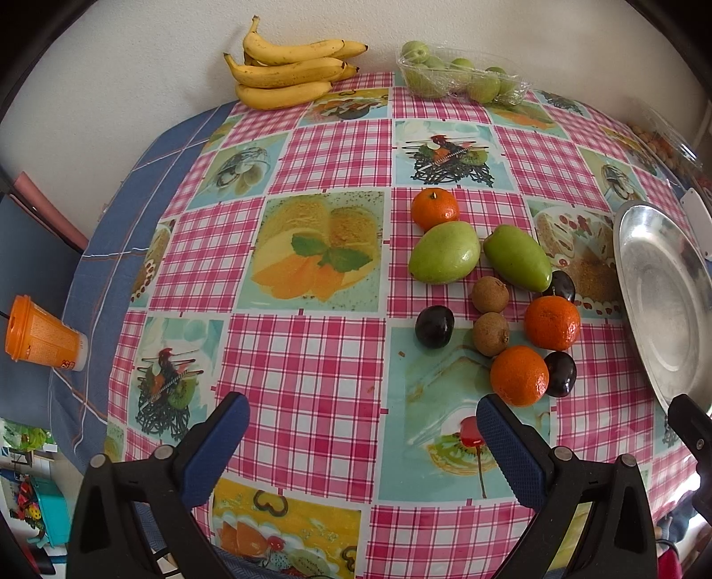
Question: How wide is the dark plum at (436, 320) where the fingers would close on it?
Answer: 2.3cm

